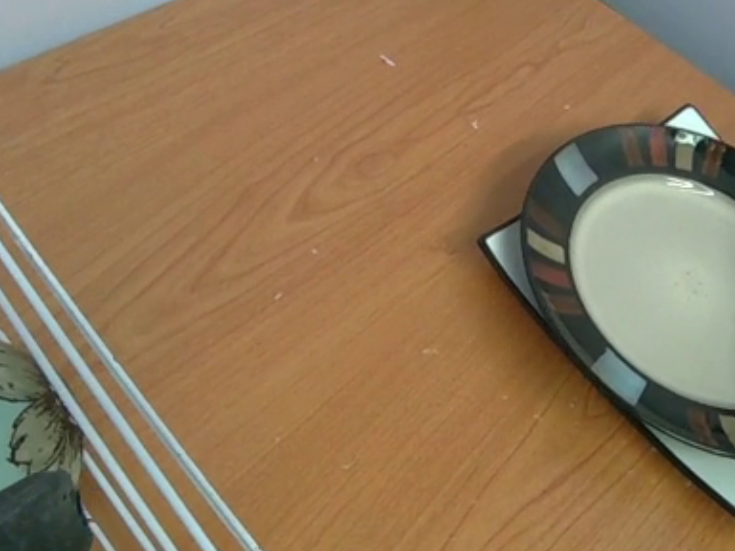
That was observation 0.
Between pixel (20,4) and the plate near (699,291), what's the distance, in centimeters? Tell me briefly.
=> Looks like 43.3 cm.
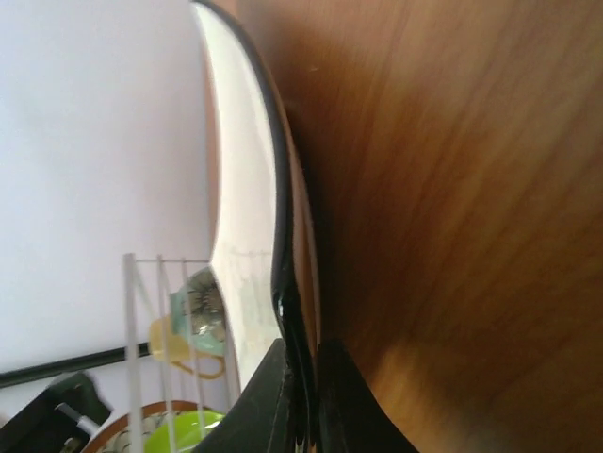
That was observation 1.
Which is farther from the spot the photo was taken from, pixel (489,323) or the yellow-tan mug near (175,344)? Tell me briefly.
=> The yellow-tan mug near (175,344) is the more distant one.
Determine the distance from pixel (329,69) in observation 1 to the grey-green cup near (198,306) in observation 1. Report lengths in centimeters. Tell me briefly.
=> Somewhere around 36.6 cm.
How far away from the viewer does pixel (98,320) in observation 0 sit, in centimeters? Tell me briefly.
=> About 38.1 cm.
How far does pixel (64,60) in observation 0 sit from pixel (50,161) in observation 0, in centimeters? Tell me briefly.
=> Approximately 8.3 cm.
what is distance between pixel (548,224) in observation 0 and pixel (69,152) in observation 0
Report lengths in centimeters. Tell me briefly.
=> My estimate is 27.5 cm.
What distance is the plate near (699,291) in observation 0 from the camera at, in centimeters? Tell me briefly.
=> Its depth is about 42.3 cm.
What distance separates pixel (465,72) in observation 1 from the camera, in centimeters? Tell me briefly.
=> Depth: 6.6 cm.
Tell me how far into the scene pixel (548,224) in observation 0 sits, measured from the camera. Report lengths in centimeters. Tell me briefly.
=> Depth: 42.2 cm.
